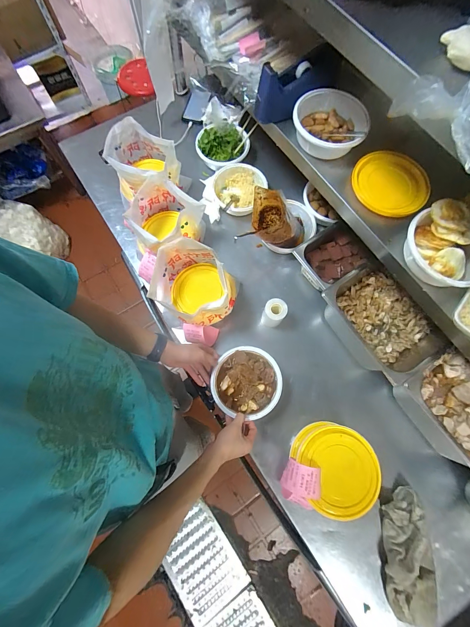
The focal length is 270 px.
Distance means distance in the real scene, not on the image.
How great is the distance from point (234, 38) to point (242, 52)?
34 millimetres

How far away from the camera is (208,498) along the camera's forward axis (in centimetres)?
133.6

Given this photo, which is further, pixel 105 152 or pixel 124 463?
pixel 105 152

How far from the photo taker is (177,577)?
1257 mm

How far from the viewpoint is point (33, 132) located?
4.991ft

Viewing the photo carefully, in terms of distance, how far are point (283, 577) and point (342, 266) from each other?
55.07 inches

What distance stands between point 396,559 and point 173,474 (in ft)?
1.707

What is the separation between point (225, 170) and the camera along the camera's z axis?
886 millimetres

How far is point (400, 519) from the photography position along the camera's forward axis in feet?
2.028

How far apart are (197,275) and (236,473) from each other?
1072 millimetres

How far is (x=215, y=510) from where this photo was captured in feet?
4.349

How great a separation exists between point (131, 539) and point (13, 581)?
0.264 meters

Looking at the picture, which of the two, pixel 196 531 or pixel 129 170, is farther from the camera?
pixel 196 531

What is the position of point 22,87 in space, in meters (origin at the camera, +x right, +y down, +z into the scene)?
(-1.156, -1.223, 1.492)

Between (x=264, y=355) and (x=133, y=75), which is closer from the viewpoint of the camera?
(x=264, y=355)

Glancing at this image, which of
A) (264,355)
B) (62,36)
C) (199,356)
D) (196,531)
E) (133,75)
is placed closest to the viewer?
(199,356)

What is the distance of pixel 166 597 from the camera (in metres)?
1.226

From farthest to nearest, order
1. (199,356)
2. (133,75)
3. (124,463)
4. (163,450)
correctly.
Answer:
(133,75), (199,356), (163,450), (124,463)

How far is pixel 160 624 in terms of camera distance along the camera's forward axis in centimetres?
118.6

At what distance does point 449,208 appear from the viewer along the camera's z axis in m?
0.533

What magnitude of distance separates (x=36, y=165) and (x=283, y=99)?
1645mm

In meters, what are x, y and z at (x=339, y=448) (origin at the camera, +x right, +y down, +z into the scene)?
(0.218, 0.279, 0.571)

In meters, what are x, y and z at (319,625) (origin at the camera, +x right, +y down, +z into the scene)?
(0.363, 1.339, 1.183)
